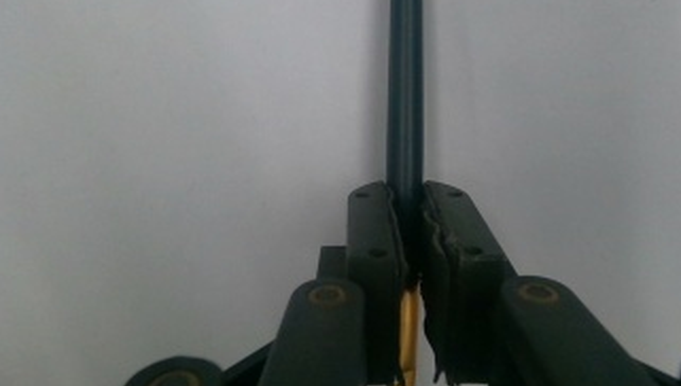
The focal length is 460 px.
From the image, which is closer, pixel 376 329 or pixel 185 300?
pixel 376 329

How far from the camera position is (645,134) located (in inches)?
4.49

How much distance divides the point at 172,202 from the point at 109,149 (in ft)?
0.066

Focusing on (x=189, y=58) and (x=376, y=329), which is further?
(x=189, y=58)

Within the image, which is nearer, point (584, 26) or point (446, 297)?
point (446, 297)

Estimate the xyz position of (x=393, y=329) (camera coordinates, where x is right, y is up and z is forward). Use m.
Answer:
(0.008, -0.021, 0.072)

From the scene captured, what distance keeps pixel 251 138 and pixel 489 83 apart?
2.40 inches

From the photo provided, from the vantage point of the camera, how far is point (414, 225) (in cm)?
9.3

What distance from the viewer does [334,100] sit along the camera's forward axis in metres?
0.115

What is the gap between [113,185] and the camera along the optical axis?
0.120 meters

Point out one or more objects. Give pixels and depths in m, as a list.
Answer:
- pen (404, 64): 0.095 m

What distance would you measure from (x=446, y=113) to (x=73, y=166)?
9.5 centimetres

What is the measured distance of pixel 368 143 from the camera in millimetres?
116

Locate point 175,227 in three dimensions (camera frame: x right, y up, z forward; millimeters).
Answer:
(-43, -9, 122)

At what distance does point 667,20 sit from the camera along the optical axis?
10.9cm

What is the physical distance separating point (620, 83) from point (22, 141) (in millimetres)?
151

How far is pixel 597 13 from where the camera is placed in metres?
0.109

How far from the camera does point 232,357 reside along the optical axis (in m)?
0.129
